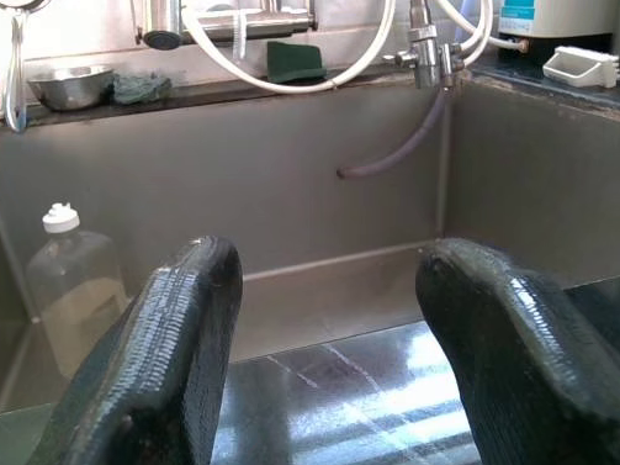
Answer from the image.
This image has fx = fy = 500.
- camera range to the spot at [144, 205]: 53 cm
- depth to the spot at [477, 427]: 9 cm
- closer: the spot at [529, 307] or the spot at [419, 458]: the spot at [529, 307]
- the spot at [16, 254] depth value: 51 cm
- sensor-to-spot at [70, 315] distance: 45 cm
- estimated depth of the spot at [231, 136]: 53 cm
